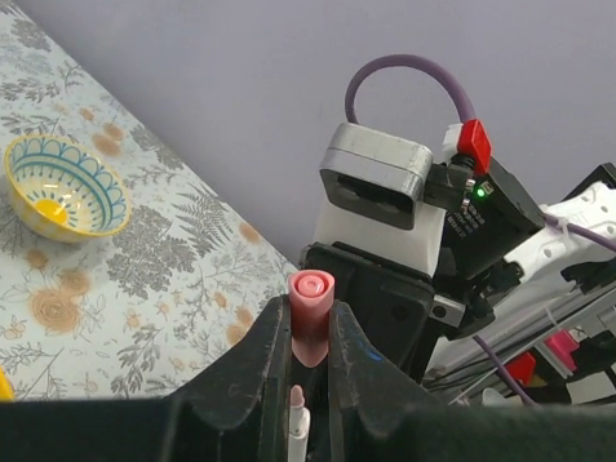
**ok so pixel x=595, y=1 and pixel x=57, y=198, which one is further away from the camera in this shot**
Pixel x=595, y=1.

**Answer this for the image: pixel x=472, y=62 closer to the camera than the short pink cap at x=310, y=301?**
no

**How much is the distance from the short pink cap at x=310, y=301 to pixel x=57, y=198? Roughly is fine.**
I'd say 47 centimetres.

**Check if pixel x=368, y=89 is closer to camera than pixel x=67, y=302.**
no

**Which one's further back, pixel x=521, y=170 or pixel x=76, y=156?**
It's pixel x=521, y=170.

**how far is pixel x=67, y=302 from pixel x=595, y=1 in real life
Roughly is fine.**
Roughly 70 centimetres in a straight line.

